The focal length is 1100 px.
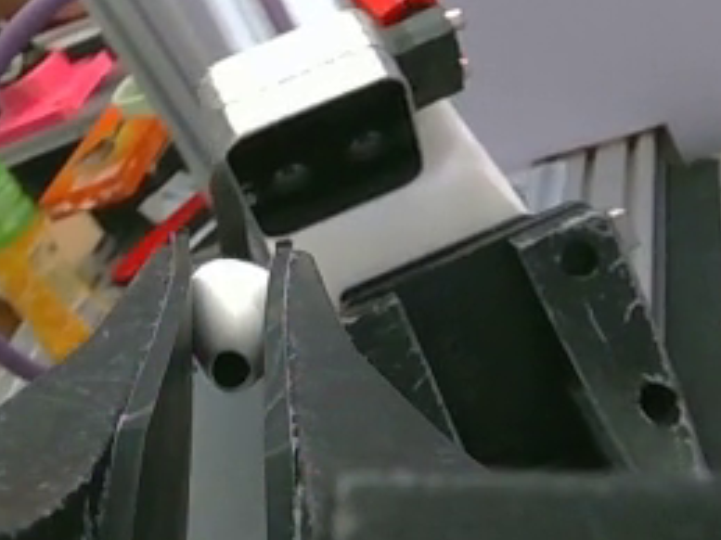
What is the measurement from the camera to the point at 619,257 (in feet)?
0.76

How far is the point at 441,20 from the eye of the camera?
0.778 feet

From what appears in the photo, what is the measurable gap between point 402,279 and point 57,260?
673mm

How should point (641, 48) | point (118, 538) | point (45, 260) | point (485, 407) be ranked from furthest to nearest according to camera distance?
point (45, 260)
point (641, 48)
point (485, 407)
point (118, 538)

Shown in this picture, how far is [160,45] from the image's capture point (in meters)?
0.78

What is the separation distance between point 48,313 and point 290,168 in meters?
0.67

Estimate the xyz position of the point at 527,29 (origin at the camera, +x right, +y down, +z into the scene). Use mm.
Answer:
(112, -162, 732)

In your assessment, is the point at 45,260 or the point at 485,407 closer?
the point at 485,407

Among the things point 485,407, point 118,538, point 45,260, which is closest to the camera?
point 118,538

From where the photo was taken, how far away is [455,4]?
0.73 meters

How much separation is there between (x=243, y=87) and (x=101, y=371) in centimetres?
13.7

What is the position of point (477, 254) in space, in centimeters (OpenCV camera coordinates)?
(2.5, -0.4, 24.4)

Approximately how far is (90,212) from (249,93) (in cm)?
81.7

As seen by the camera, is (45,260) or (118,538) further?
(45,260)

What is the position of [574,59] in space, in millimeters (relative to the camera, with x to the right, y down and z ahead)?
(143, -142, 737)

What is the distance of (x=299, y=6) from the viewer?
1.329 ft

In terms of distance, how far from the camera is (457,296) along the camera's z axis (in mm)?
244

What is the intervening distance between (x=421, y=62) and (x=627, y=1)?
19.95 inches

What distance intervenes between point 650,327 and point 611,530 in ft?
0.66

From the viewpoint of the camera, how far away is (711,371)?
0.58m

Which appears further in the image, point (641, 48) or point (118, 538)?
point (641, 48)

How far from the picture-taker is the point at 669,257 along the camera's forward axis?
666mm

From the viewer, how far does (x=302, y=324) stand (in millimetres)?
114
